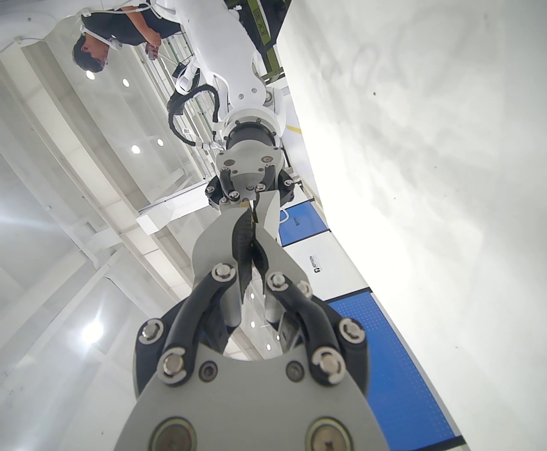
Determine whether the spot at pixel <148, 198> is located at a distance greater than 2 metres from the camera.

yes

How far apart are the spot at pixel <320, 350> and the spot at pixel <98, 126> in real space, point to point, in m?

roughly 4.95 metres

Find the depth of the spot at pixel <88, 244>. I need it in m.

roughly 3.10 metres

In this image, which is closer: the spot at pixel <98, 126> or the spot at pixel <320, 350>?

the spot at pixel <320, 350>

